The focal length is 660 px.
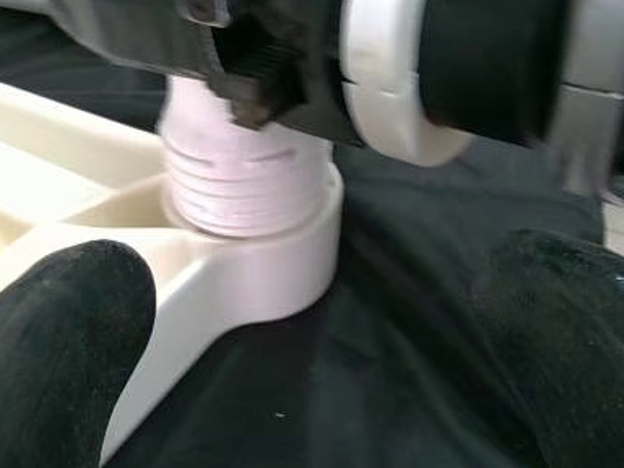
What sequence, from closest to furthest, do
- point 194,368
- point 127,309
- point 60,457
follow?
point 60,457
point 127,309
point 194,368

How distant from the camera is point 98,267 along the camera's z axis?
85 millimetres

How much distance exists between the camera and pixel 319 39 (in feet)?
0.39

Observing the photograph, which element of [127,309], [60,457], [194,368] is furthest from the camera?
[194,368]

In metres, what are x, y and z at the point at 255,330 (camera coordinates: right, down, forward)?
(-0.020, 0.033, 0.229)

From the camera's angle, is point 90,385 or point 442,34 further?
point 442,34

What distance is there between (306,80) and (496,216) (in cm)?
16.7

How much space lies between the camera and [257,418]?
0.658 feet

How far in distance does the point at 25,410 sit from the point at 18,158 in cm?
25.4

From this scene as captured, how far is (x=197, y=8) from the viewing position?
10.9cm

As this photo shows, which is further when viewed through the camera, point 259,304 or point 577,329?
point 259,304

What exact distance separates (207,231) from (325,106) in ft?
0.30

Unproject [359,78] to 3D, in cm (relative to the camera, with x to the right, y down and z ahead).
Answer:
(0.8, -2.7, 11.6)

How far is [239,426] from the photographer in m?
0.20

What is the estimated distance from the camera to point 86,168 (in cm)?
27.0

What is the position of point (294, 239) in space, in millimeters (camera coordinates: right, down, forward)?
(-6, 2, 210)

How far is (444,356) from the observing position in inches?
8.59

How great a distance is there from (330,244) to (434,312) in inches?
1.69

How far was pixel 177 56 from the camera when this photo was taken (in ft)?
0.43

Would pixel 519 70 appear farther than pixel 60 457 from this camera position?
Yes

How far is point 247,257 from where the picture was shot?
0.21 meters
